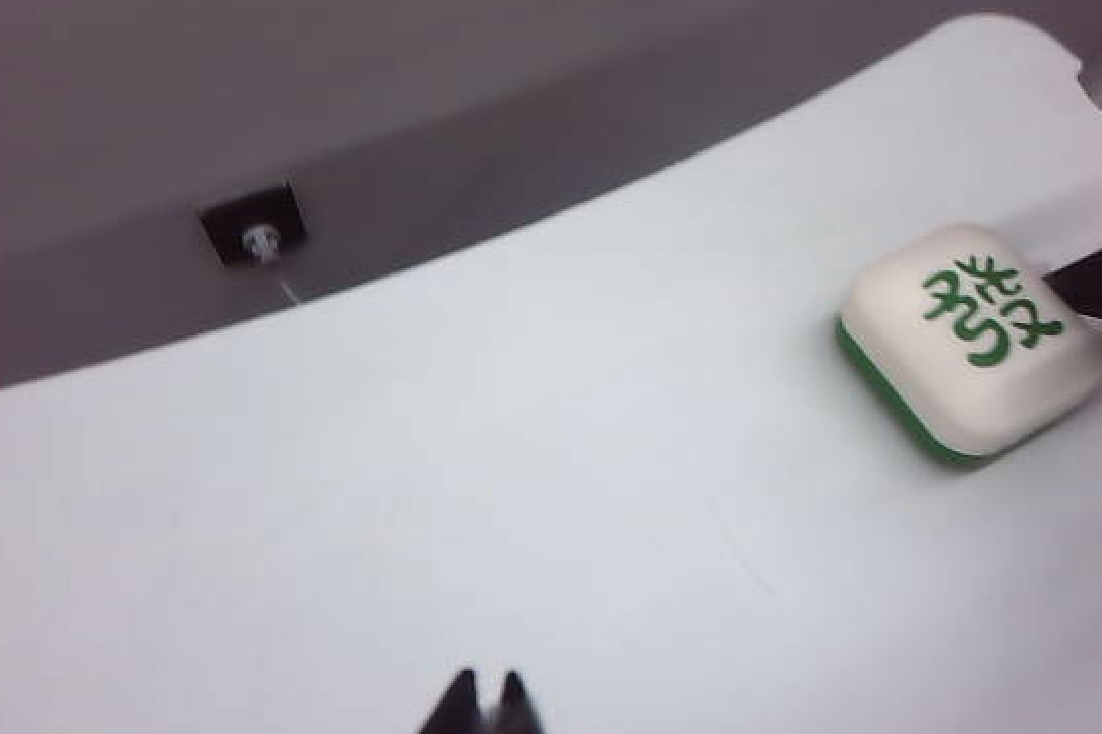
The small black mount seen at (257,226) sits 90.5 centimeters from the camera.
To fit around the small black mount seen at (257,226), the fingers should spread 8.6 centimeters.
